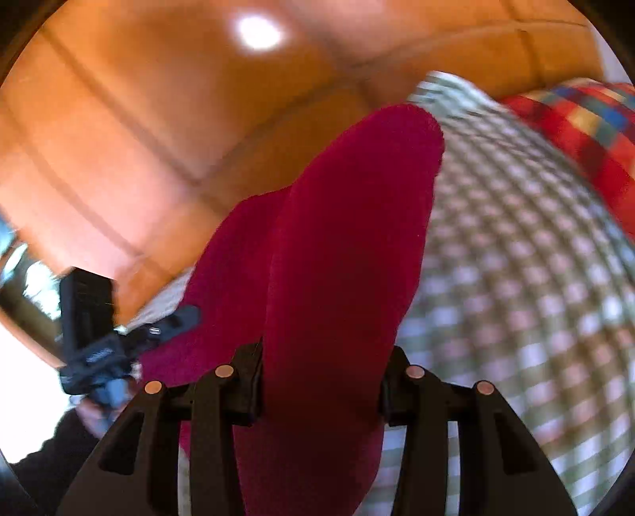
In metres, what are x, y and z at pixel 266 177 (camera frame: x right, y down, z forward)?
(-0.100, -0.178, 0.449)

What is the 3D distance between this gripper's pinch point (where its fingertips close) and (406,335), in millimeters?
98

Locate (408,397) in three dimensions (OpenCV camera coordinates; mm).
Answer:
(29, 41, 66)

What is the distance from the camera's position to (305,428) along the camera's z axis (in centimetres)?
7.0

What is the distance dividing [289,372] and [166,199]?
556mm

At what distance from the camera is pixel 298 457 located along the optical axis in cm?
6.8

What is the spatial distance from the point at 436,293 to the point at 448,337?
0.043 metres

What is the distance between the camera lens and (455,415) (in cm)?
6.0

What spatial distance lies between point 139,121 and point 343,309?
541mm

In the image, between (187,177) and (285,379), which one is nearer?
(285,379)

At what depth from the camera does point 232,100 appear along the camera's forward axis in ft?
1.084

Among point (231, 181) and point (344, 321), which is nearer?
point (344, 321)

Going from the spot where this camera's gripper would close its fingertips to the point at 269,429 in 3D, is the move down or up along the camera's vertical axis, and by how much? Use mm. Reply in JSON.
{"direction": "down", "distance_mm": 21}

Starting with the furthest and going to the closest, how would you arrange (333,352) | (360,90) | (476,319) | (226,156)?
(226,156) → (360,90) → (476,319) → (333,352)

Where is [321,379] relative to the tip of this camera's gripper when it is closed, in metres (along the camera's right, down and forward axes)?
(0.000, -0.001, -0.055)

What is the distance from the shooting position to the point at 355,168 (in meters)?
0.088

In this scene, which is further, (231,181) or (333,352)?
(231,181)

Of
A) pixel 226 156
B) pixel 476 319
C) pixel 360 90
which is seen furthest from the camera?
pixel 226 156

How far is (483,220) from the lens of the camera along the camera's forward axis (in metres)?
0.208

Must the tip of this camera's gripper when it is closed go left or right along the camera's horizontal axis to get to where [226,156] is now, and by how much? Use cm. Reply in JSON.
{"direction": "left", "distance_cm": 17.4}

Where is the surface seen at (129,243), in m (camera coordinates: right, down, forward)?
(-0.538, -0.073, 0.550)

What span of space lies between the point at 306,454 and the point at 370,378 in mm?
36

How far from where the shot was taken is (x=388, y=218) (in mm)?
85

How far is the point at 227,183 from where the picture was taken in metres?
0.458

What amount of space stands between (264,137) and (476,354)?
1.443 ft

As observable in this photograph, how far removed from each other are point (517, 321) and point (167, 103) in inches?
22.88

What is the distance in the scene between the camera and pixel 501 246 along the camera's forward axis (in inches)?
7.13
